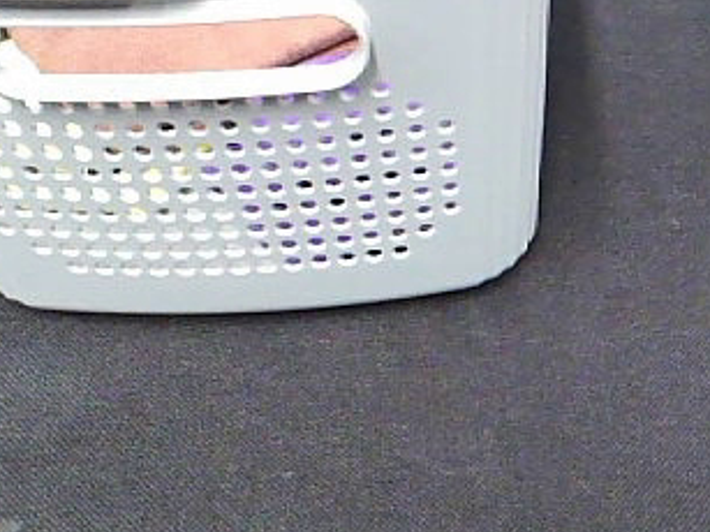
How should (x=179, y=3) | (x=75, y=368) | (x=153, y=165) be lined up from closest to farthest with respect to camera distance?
(x=179, y=3) < (x=153, y=165) < (x=75, y=368)

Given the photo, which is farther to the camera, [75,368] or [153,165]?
[75,368]

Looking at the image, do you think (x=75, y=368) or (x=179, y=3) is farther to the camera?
(x=75, y=368)

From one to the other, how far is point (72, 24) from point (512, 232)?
175 mm

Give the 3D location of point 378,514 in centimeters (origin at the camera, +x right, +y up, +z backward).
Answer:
(0.8, -8.4, -38.6)

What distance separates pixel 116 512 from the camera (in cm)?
40.2

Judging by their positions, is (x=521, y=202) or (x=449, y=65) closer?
(x=449, y=65)

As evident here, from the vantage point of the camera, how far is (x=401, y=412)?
0.41 meters

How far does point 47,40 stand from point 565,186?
219 millimetres

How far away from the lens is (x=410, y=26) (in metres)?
0.34

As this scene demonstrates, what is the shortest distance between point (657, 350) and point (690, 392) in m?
0.02

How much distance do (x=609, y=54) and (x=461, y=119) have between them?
0.19 metres

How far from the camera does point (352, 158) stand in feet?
1.24

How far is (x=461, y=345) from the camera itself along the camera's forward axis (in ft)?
1.41

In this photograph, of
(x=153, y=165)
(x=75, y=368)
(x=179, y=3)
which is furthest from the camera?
(x=75, y=368)

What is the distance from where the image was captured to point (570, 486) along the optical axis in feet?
1.25

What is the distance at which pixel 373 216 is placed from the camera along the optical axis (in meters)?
0.40

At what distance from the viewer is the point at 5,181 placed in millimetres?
394

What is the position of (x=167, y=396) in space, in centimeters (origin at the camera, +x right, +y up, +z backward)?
(-6.9, -4.8, -43.1)

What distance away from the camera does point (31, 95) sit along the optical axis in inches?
13.96

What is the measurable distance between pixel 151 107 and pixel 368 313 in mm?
126

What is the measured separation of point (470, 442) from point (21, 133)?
0.589 feet

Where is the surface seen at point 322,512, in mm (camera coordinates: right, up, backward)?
(-11, -84, -390)
